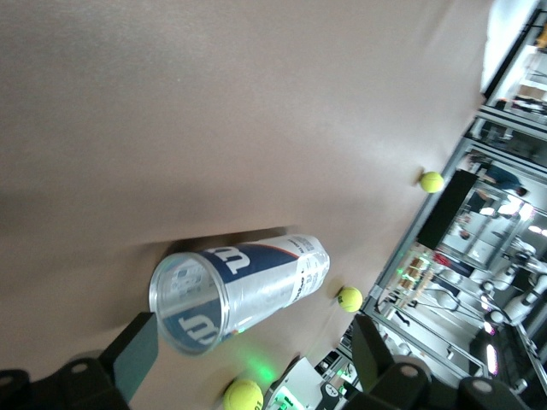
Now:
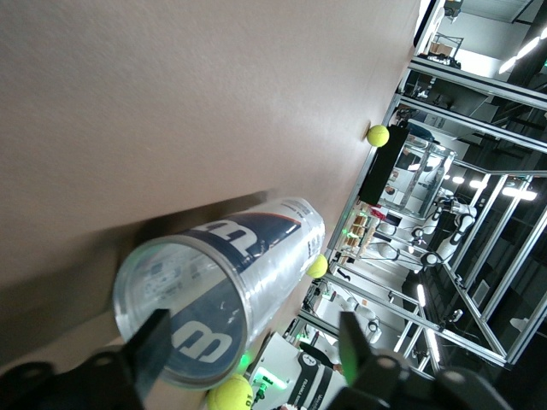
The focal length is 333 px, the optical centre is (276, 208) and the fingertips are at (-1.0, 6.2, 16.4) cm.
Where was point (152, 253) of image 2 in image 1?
[179, 262]
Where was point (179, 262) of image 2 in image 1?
[200, 272]
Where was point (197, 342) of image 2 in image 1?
[201, 330]
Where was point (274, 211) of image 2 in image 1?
[278, 245]
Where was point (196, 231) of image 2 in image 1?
[206, 252]
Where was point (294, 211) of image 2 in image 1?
[297, 247]
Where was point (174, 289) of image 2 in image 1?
[194, 290]
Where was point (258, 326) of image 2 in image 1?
[235, 324]
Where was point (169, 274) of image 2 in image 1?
[191, 279]
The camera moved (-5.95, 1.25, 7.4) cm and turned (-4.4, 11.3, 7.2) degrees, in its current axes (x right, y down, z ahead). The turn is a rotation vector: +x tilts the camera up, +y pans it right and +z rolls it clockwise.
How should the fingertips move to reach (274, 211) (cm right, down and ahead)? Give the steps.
In image 1: (278, 245)
Lens distortion: small
Corrected for the turn = (278, 245) rotated by (4.4, -11.3, -7.2) degrees = (215, 223)
Shift in x = 215 - 274 = -59 px
Pixels from centre = 215 - 276 = -61 px
Depth = (focal length × move right - pixels from centre × move ahead) / shift = (333 × (-5.95) - (-61) × 7.4) / (-59) = (-1981.35 - (-451.4)) / (-59) = -1529.95 / (-59) = 25.9 cm
Right of the camera = (x - centre x) × depth / focal length = (274 - 276) × 25.9 / 333 = -0.2 cm
Down from the camera = (y - centre y) × depth / focal length = (211 - 208) × 25.9 / 333 = 0.2 cm
Offset = (right, down, depth) - fingertips = (-0.2, 0.2, 25.9) - (-1.0, 6.2, 16.4) = (0.8, -6.0, 9.5) cm
If I closed now, would that point be between the fingertips? no
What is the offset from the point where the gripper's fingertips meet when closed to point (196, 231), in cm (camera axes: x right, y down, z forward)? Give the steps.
In image 1: (206, 252)
Lens distortion: small
Corrected for the turn = (206, 252) rotated by (4.4, -11.3, -7.2) degrees = (140, 241)
Shift in x = 140 - 196 = -56 px
Pixels from centre = 140 - 276 = -136 px
Depth = (focal length × move right - pixels from centre × move ahead) / shift = (333 × (-5.95) - (-136) × 7.4) / (-56) = (-1981.35 - (-1006.4)) / (-56) = -974.95 / (-56) = 17.4 cm
Right of the camera = (x - centre x) × depth / focal length = (196 - 276) × 17.4 / 333 = -4.2 cm
Down from the camera = (y - centre y) × depth / focal length = (231 - 208) × 17.4 / 333 = 1.2 cm
Offset = (right, down, depth) - fingertips = (-4.2, 1.2, 17.4) - (-1.0, 6.2, 16.4) = (-3.2, -5.0, 1.0) cm
If I closed now, would that point be between the fingertips? no
